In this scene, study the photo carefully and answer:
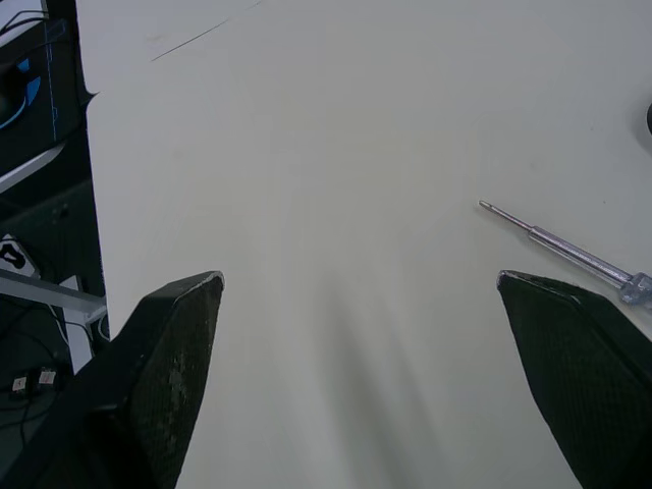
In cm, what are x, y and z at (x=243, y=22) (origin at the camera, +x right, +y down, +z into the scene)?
(-6.1, -15.7, 27.9)

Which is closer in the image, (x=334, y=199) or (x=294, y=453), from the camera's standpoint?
(x=294, y=453)

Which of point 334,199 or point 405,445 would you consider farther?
point 334,199

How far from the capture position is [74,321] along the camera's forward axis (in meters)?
1.039

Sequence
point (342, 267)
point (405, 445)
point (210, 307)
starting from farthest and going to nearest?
1. point (342, 267)
2. point (405, 445)
3. point (210, 307)

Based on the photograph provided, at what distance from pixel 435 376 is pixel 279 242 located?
96mm

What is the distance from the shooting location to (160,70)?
28.9cm

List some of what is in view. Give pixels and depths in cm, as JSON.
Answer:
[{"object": "small screwdriver", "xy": [565, 253], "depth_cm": 15.5}]

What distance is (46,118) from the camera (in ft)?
1.536

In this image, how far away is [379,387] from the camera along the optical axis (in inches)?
6.36

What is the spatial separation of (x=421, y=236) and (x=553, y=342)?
0.344 ft

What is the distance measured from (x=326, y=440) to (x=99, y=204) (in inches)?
8.09

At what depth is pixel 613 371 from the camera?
0.061 metres

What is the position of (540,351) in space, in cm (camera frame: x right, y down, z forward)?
(4.3, 2.2, 8.2)

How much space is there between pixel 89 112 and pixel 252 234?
0.194m

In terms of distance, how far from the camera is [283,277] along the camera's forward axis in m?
0.193

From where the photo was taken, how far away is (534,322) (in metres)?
0.084

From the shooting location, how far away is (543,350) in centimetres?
8.1
